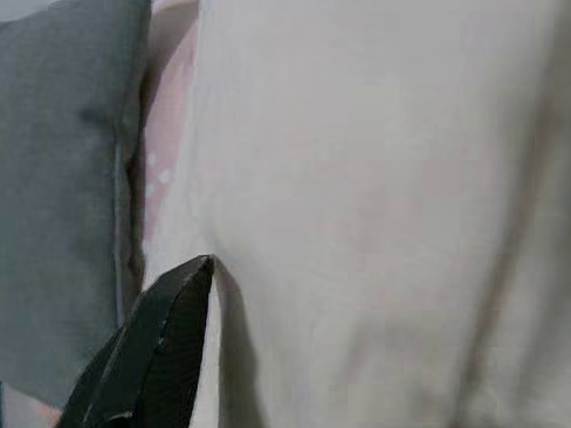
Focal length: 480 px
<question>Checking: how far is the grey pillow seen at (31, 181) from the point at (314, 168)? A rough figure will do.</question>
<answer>About 0.46 m</answer>
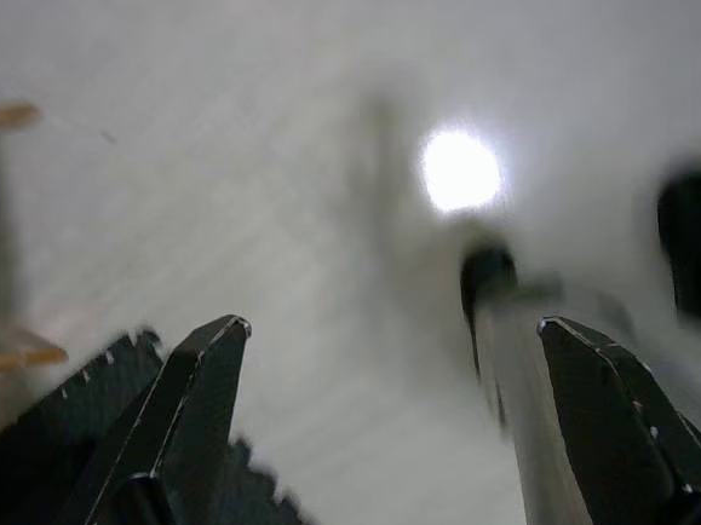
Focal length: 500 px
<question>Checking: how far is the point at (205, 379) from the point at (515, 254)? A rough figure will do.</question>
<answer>About 0.56 m</answer>
